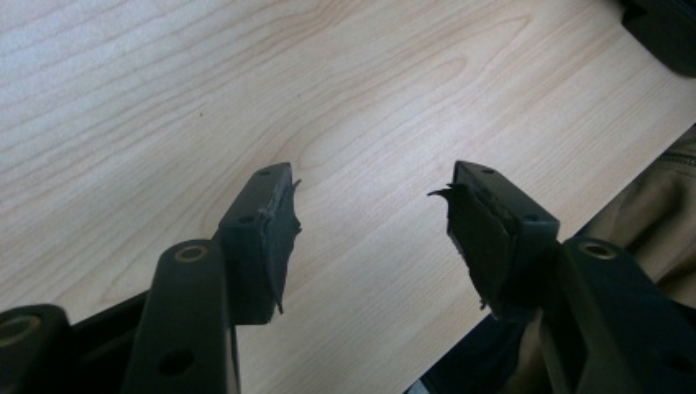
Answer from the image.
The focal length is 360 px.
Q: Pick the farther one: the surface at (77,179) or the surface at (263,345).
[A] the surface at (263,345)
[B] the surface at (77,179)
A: [A] the surface at (263,345)
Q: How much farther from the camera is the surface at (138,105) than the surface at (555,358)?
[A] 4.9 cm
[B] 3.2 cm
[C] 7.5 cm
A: [C] 7.5 cm
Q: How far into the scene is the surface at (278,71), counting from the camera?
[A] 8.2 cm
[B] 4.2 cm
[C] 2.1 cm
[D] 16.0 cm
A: [D] 16.0 cm
